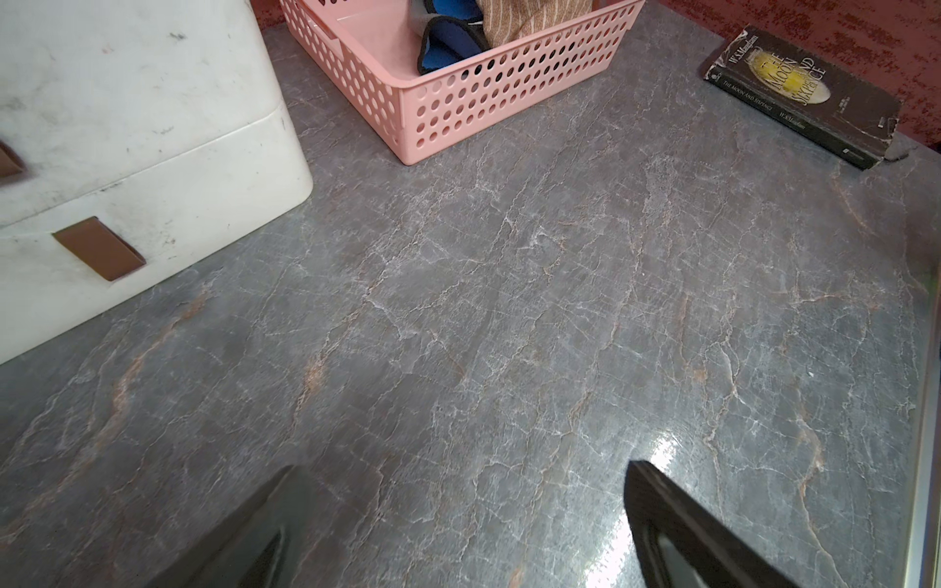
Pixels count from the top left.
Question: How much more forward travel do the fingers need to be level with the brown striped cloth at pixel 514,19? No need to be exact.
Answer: 0.40 meters.

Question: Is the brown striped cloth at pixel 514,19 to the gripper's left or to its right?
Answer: Right.

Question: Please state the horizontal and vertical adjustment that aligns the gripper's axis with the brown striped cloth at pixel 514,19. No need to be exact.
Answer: Right: 0.05 meters and up: 0.18 meters.

